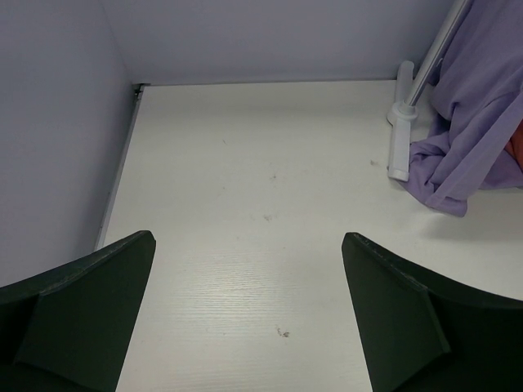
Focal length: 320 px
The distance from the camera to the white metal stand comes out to 64.2 cm.
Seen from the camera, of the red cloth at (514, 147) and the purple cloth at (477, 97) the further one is the red cloth.
